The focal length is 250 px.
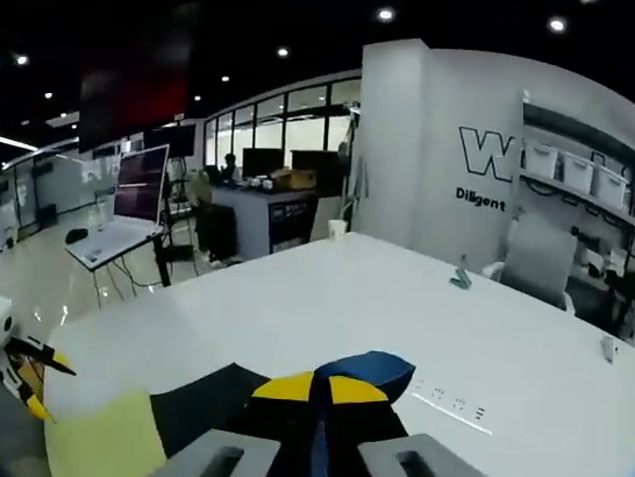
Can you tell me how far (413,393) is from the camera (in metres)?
0.31

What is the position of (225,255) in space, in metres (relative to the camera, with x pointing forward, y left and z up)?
(2.620, 1.035, -0.177)

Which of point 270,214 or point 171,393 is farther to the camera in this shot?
point 270,214

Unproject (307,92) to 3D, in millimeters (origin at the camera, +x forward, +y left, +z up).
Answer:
(3811, 160, 2600)

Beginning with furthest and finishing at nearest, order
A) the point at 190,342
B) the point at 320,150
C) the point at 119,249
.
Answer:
1. the point at 320,150
2. the point at 119,249
3. the point at 190,342

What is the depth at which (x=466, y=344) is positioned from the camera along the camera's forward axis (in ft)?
1.37

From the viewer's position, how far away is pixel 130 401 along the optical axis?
230mm

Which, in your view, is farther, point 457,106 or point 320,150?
point 320,150

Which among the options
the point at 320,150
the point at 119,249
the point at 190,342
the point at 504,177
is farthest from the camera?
the point at 320,150

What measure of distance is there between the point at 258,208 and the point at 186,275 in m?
0.97

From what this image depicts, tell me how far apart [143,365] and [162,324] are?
127 millimetres

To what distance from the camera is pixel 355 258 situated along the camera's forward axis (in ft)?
2.72

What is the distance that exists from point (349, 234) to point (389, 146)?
5.571 ft

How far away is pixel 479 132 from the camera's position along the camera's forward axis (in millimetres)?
1884

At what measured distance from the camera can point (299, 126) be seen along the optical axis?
160.47 inches

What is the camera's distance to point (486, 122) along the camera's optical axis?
5.924ft

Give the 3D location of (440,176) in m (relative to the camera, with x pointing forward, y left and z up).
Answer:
(2.272, -1.264, 0.666)

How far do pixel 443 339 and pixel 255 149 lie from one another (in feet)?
9.27

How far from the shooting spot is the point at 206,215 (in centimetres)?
241.0

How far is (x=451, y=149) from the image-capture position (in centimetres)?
212.6

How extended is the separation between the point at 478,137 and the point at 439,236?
1145 mm

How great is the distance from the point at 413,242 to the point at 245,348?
2.48 m
